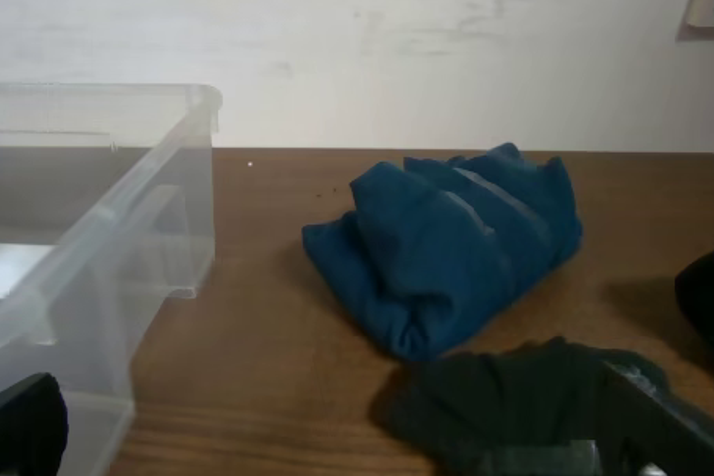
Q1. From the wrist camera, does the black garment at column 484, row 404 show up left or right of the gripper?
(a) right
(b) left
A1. (a)

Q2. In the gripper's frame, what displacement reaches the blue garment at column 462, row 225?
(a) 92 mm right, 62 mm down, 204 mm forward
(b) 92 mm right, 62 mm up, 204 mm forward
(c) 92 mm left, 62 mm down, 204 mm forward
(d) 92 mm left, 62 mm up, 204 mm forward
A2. (a)

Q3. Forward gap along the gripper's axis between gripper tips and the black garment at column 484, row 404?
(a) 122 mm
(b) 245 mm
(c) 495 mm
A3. (a)

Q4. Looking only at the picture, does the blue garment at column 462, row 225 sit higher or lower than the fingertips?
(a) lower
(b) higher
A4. (b)

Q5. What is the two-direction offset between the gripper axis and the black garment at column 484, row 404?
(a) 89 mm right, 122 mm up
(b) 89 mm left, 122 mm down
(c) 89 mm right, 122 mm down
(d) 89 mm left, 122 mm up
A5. (c)

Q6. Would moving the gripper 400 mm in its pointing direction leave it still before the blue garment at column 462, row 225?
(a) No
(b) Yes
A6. (a)

